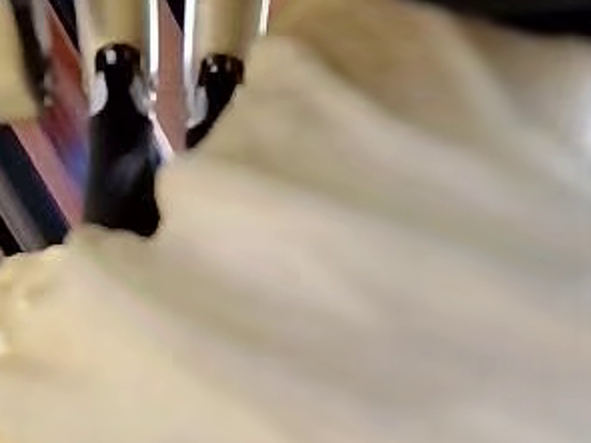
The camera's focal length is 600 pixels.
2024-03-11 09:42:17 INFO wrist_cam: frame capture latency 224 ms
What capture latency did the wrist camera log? 224 ms
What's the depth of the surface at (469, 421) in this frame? Approximately 2.8 inches.
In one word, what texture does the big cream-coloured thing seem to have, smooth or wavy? Wavy
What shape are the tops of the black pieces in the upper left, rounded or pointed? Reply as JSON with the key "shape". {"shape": "rounded"}
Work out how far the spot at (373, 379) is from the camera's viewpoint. Approximately 2.8 inches.
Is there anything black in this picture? Yes, there are black parts near the upper left.
